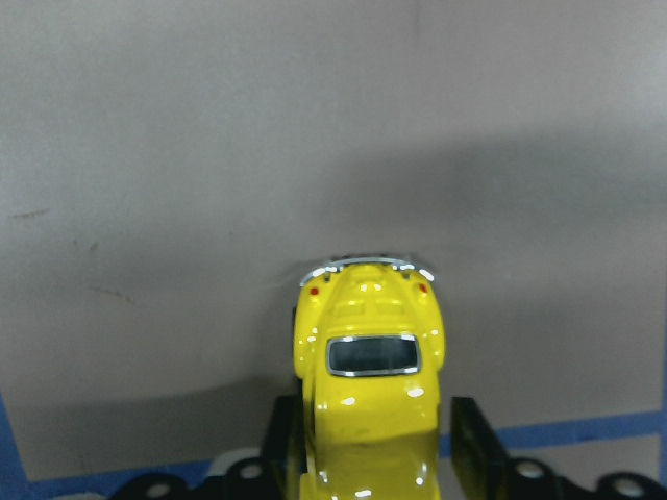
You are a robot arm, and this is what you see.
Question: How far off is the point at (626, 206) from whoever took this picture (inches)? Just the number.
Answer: 6.3

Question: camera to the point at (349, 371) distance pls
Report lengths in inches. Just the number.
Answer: 5.2

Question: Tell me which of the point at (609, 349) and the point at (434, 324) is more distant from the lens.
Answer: point at (609, 349)

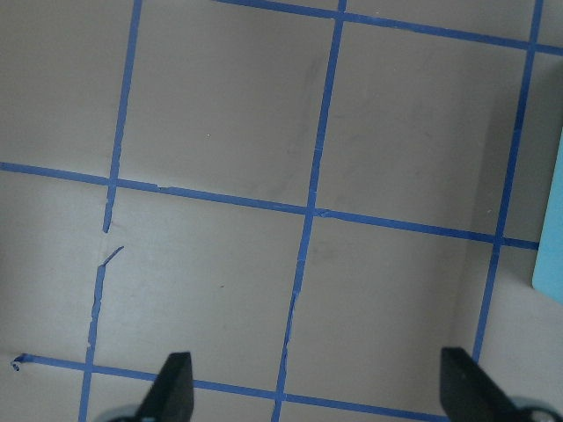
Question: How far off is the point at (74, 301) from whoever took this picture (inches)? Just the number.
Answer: 20.3

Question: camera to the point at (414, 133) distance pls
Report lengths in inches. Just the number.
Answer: 19.8

